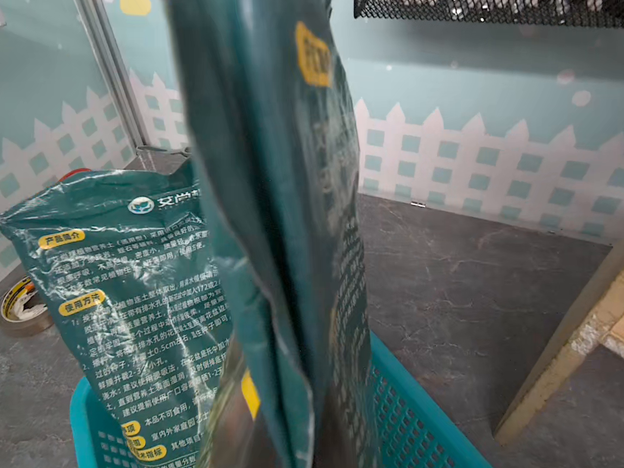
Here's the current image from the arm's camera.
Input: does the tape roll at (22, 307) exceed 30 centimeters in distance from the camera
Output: Yes.
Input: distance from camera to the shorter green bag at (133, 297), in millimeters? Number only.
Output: 276
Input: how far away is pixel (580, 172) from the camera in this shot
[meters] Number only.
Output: 0.566
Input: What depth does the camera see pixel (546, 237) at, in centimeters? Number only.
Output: 59.8
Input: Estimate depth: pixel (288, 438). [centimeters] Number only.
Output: 6.6
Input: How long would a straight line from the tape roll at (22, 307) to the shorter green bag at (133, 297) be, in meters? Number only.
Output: 0.371
